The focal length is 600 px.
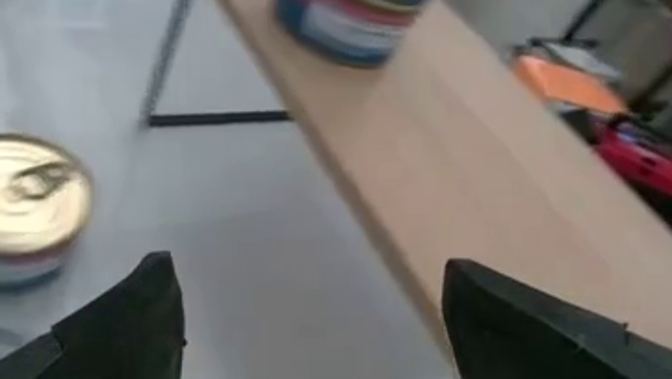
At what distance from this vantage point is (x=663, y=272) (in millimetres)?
335

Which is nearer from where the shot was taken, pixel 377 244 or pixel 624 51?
pixel 377 244

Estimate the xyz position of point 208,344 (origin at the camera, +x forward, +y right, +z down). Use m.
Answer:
(0.354, -0.077, 0.093)

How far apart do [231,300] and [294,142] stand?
0.18 metres

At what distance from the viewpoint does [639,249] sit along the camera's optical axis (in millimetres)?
340

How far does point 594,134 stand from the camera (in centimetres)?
204.4

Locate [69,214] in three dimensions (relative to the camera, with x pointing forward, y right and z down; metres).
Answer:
(0.318, -0.148, 0.014)

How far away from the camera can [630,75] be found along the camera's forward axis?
324.6cm

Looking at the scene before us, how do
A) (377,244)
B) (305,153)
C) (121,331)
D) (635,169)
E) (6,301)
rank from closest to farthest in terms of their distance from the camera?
(121,331)
(377,244)
(6,301)
(305,153)
(635,169)

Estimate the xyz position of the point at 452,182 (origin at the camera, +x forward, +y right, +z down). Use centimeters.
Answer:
(30.8, 5.7, -0.3)

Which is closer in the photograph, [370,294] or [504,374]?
[504,374]

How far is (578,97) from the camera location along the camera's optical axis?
250.0 cm

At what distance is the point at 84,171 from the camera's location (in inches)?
13.48

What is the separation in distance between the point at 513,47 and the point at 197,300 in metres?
3.03

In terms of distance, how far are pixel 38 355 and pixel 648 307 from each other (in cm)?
30.6

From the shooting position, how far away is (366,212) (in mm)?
270

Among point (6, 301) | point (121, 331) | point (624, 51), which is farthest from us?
point (624, 51)

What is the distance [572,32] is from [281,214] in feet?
11.15

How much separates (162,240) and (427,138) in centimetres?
18.6

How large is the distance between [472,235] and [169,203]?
221 mm

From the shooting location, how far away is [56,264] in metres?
0.32

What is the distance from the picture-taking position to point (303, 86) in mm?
310

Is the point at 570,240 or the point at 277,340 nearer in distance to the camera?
the point at 570,240
